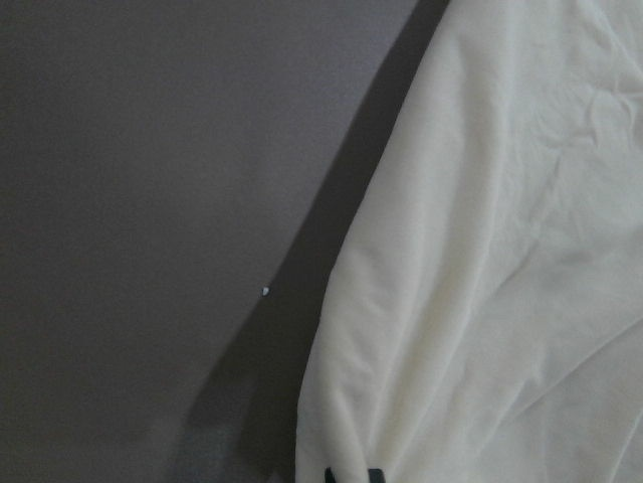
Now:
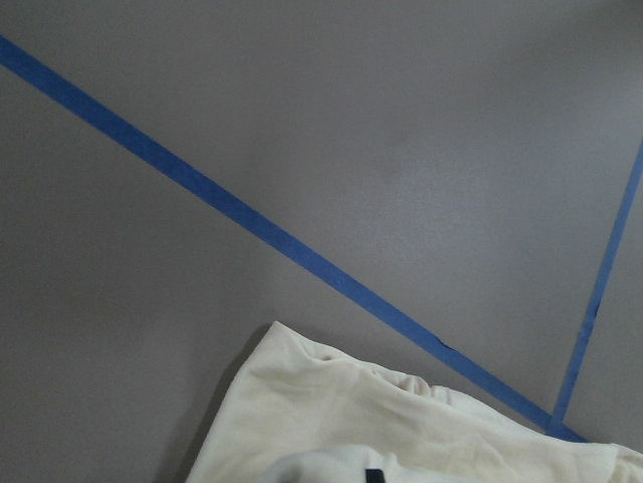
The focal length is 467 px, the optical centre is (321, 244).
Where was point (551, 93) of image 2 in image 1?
out of view
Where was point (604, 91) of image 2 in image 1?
out of view
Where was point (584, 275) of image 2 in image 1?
out of view
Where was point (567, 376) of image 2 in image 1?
out of view
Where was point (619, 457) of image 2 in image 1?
out of view
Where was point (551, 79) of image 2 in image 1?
out of view
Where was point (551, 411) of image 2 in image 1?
out of view
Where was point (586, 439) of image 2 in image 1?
out of view
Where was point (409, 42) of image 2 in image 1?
out of view
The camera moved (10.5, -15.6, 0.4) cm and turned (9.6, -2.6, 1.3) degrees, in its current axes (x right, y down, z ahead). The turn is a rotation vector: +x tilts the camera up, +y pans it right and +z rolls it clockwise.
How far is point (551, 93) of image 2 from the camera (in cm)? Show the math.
In image 1: out of view, so can't triangulate
Depth by eye ≈ 31.2 cm
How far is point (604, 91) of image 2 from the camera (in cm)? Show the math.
In image 1: out of view, so can't triangulate
Depth by eye ≈ 33.4 cm
